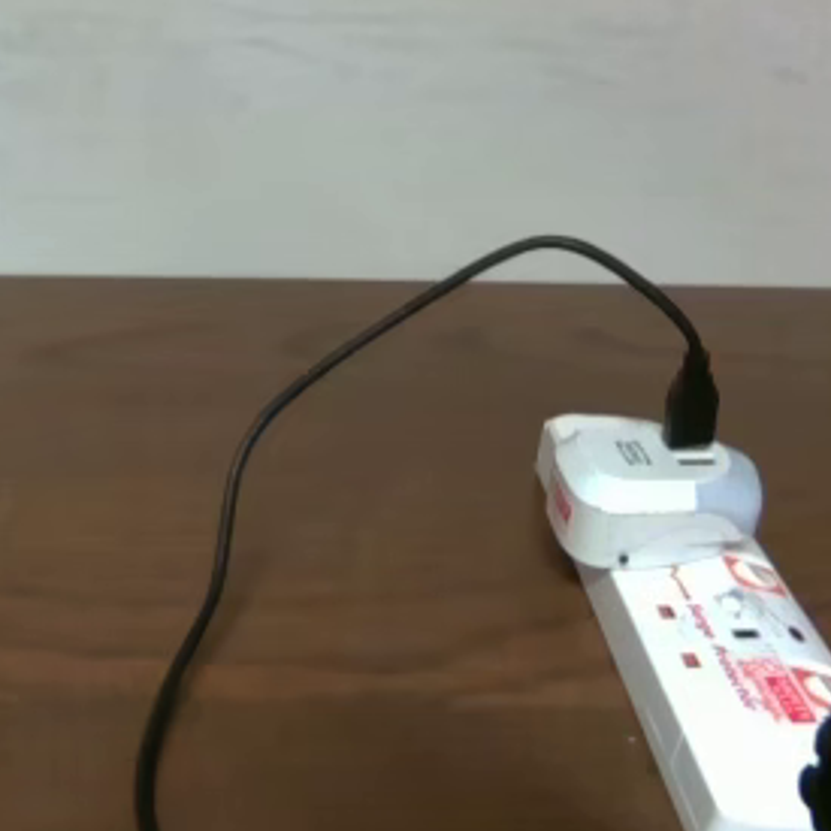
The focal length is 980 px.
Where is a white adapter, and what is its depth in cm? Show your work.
Position in the image: (726, 666)
Edges: (620, 674), (791, 599)
Apparent size = sqrt((791 - 620)^2 + (674 - 599)^2) = 187 px
Actual size ≈ 6.2 cm
Depth = focal length * actual size / apparent size = 980 * 6.2 / 187 = 32.5 cm
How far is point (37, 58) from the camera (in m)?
0.549
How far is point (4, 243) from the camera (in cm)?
60.4
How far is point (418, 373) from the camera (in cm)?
50.9
